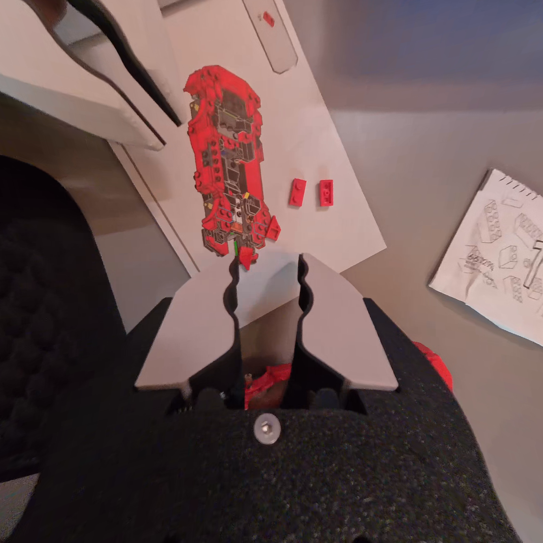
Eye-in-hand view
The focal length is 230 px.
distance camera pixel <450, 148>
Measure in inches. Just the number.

6.2

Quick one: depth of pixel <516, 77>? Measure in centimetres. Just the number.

15.5

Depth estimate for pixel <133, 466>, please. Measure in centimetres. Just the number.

4.4

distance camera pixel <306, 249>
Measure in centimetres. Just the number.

15.5

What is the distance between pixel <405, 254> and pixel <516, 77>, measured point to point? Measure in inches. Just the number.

5.5

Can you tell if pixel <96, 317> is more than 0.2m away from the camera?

no

